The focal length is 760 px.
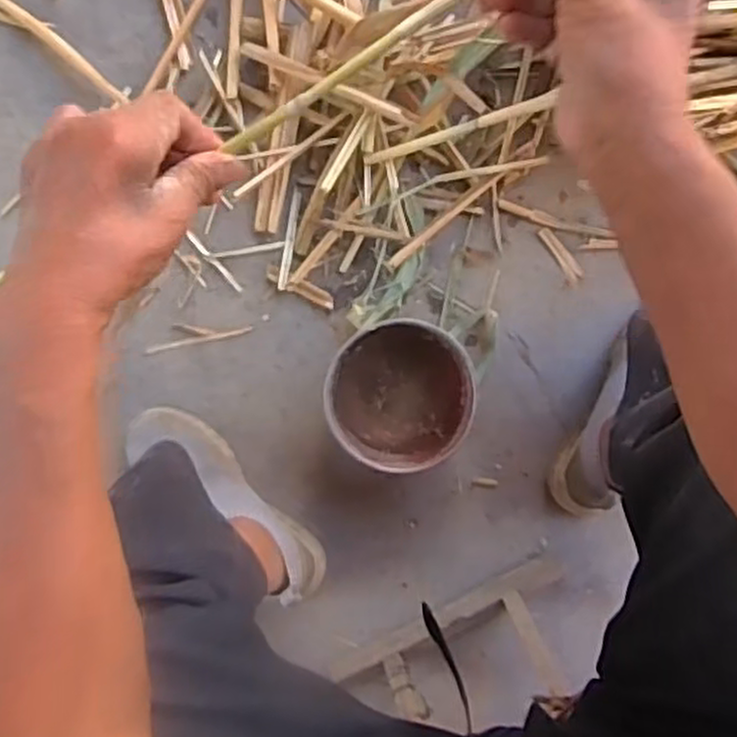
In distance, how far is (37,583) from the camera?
13.27 inches

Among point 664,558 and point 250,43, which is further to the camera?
point 250,43

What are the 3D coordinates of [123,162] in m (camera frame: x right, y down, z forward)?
(-0.112, -0.095, 0.350)

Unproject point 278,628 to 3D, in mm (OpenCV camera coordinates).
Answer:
(-103, 302, 886)

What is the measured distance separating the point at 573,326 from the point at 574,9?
1.914 ft

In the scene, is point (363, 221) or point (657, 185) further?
point (363, 221)

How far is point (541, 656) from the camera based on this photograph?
83.9 cm

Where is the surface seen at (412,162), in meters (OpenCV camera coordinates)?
(0.050, -0.232, 0.850)

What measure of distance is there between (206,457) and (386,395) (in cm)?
21.0

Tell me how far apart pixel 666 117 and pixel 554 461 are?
0.610 meters

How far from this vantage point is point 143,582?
1.505 ft

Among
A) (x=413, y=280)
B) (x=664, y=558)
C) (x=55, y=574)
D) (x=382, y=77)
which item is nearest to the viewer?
(x=55, y=574)

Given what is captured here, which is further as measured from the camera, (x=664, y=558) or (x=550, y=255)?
(x=550, y=255)

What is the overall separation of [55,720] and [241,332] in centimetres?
57.0

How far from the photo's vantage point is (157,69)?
825 mm

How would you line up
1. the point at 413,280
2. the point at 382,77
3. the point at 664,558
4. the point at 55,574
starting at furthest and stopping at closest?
1. the point at 413,280
2. the point at 382,77
3. the point at 664,558
4. the point at 55,574

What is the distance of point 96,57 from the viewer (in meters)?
0.843

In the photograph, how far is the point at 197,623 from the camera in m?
0.473

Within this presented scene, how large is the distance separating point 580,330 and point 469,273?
149 millimetres

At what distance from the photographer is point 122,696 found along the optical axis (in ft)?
1.170

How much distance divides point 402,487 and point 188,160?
576 mm

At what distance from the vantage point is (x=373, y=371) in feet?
2.801

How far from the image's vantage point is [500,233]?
2.899 ft
